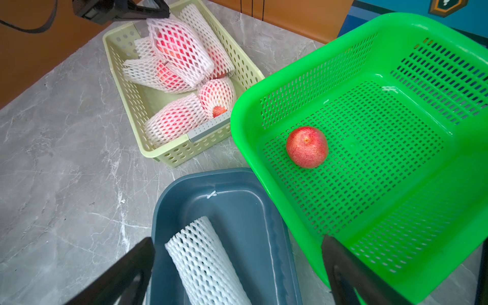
Question: How far in the gripper's pointing direction does the small red apple at (x=307, y=147) lie beyond the fingertips?
A) 17cm B) 9cm
Answer: A

Question: Would a 70cm advance of the TCP along its approach vector fall short of the green basket at (x=390, y=89)?
A) Yes B) No
Answer: B

Question: How should I move — left/right, up/down — so the gripper aims at the green basket at (x=390, y=89)?
A) 30cm right, then 3cm down B) 30cm right, then 3cm up C) 30cm left, then 3cm up D) 30cm left, then 3cm down
Answer: B

